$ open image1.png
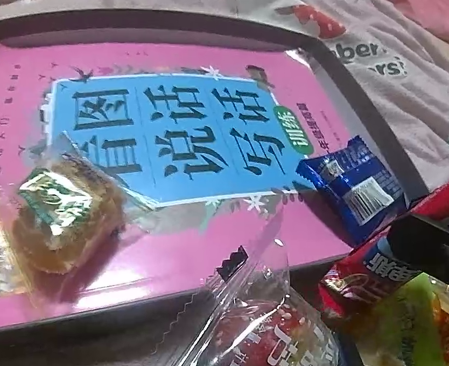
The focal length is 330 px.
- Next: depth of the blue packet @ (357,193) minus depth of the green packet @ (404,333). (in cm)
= 5.3
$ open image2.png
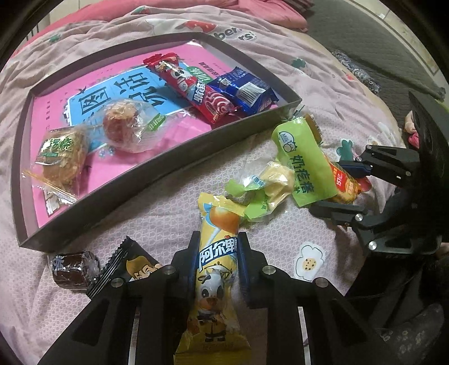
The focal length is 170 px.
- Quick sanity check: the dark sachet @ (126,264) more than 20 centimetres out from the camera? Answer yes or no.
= No.
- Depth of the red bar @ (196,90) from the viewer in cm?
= 13.5
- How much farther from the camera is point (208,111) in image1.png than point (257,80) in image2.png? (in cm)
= 5.6
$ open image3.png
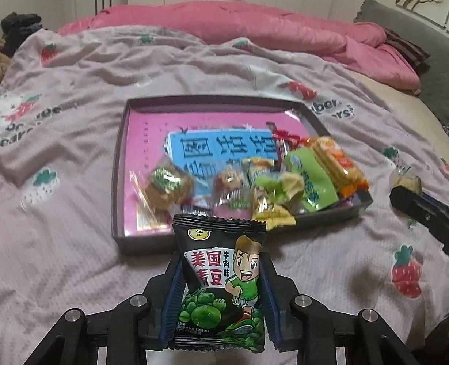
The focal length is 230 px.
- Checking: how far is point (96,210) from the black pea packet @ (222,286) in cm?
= 17.6
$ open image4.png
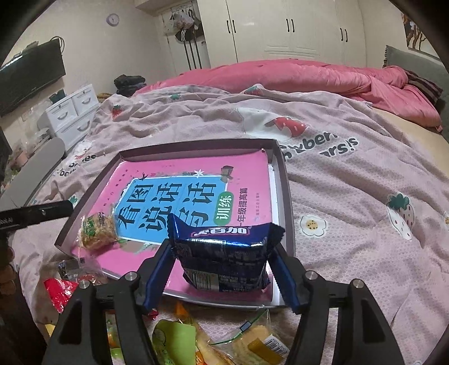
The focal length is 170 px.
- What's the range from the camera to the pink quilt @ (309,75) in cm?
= 47.9
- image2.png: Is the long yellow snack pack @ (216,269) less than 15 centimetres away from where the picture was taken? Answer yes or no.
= Yes.
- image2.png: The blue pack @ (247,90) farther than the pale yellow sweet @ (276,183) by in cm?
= 3.3
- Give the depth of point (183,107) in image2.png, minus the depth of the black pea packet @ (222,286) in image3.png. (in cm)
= 6.3
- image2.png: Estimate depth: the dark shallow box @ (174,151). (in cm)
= 10.4
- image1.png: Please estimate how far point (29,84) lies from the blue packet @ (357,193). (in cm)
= 22.7
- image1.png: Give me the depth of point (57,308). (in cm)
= 12.2
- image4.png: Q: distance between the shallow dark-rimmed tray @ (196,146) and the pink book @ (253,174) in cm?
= 10.8
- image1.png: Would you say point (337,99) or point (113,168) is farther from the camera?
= point (337,99)
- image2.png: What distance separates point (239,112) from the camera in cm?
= 16.3
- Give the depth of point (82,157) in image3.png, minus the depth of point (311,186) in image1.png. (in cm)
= 4.0
